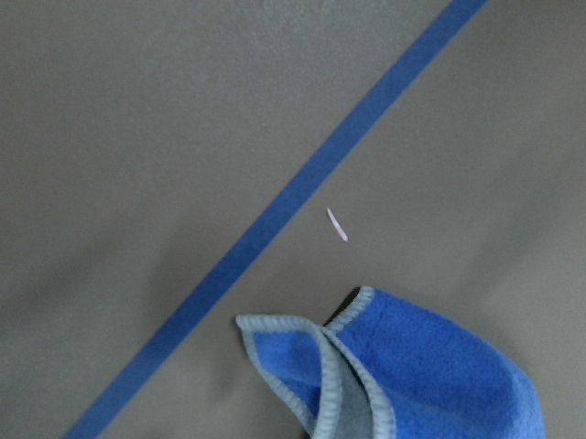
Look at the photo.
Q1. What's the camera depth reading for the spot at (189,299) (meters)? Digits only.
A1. 0.161

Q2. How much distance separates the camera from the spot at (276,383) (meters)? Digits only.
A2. 0.168

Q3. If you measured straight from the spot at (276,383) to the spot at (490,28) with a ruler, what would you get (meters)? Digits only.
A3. 0.165

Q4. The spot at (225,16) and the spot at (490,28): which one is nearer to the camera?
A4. spot at (225,16)

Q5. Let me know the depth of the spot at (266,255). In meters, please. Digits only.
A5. 0.165

